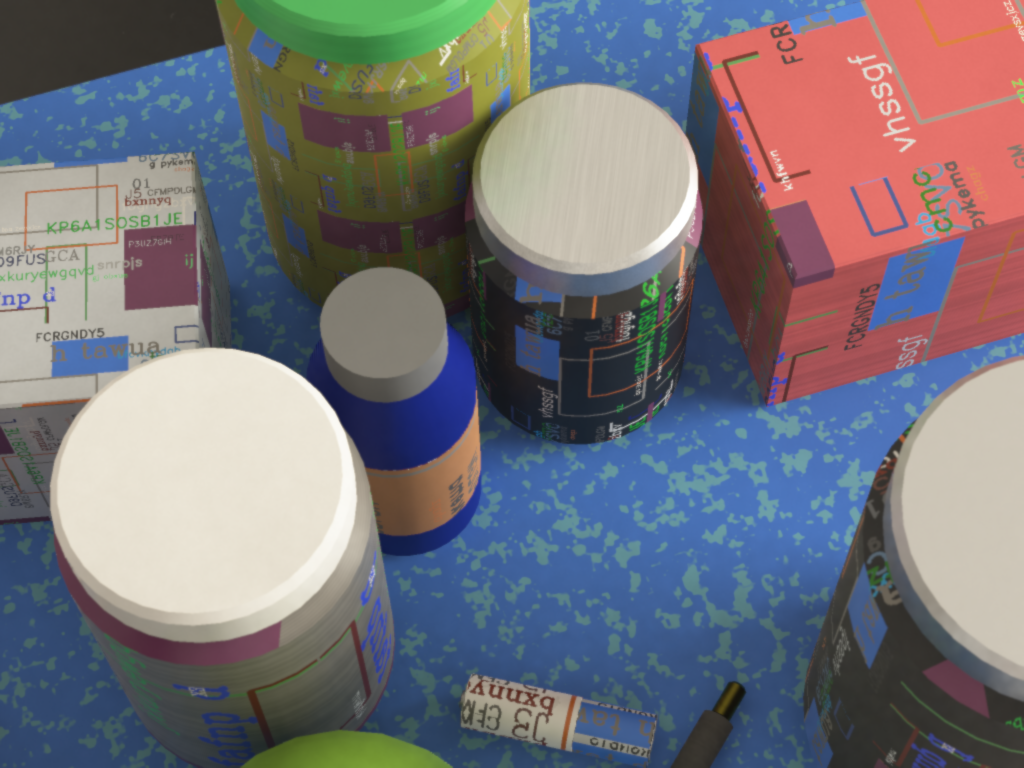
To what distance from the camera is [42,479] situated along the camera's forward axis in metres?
0.564

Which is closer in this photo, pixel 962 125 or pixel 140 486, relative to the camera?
pixel 140 486

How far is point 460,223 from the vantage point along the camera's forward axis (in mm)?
568

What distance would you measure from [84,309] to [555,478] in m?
0.140

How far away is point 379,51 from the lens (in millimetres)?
494

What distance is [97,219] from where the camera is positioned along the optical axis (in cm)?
54.8

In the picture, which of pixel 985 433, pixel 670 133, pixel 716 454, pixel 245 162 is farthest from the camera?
pixel 245 162

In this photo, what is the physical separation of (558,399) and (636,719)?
0.285ft

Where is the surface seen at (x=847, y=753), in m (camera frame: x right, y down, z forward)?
(0.082, 0.090, 0.517)

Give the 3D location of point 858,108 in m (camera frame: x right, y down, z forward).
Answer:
(0.091, -0.072, 0.557)

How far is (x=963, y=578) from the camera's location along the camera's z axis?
43.0 cm

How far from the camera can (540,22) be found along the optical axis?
26.09 inches

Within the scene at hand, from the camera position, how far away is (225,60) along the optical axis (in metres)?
0.658

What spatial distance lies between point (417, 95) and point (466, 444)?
0.093 meters

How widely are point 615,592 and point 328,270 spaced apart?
0.389 feet

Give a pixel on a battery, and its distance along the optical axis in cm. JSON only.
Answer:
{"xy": [558, 720], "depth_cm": 54.8}

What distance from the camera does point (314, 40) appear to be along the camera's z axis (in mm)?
492

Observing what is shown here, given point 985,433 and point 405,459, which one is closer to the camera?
point 985,433
